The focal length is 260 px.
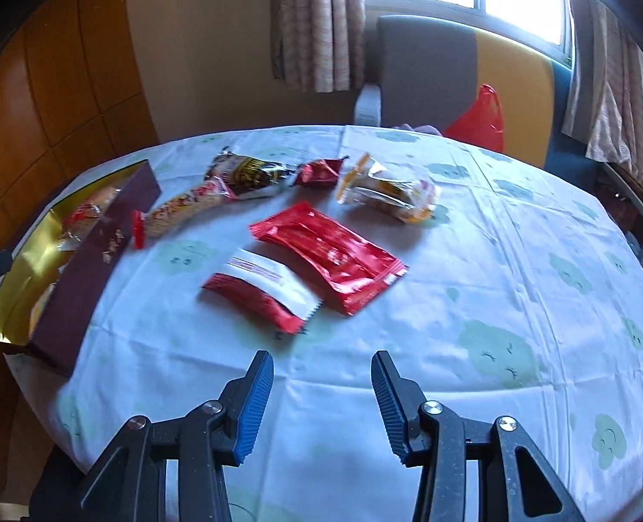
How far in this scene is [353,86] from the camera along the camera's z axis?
0.96 metres

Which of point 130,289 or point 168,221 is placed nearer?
point 130,289

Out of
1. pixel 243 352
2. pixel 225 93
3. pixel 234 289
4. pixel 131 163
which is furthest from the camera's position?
pixel 225 93

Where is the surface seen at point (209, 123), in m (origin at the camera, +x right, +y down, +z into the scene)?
(-0.683, -0.868, 1.365)

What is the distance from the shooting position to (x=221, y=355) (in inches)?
6.02

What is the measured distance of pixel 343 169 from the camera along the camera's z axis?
1.029 ft

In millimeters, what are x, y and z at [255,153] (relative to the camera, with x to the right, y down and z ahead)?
(-100, -166, 370)

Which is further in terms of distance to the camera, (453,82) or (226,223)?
(453,82)

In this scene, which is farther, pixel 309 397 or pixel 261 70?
pixel 261 70

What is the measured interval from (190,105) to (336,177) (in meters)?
1.59

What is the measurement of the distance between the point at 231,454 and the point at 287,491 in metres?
0.08

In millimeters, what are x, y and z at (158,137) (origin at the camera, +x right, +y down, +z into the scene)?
(-1156, -918, 1483)

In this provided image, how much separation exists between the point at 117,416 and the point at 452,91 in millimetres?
1186

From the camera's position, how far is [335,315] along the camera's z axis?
17.2cm

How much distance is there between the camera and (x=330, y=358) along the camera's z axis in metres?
0.15

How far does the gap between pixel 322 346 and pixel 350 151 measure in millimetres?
289

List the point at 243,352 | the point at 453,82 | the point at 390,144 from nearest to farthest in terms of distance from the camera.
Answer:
the point at 243,352, the point at 390,144, the point at 453,82

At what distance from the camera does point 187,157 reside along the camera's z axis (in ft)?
1.29

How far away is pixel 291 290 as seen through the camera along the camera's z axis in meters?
0.17

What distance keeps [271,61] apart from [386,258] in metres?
1.34

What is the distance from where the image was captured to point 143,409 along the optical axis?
12.3cm

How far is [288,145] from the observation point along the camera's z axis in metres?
0.38

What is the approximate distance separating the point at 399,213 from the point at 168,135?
1.88 m
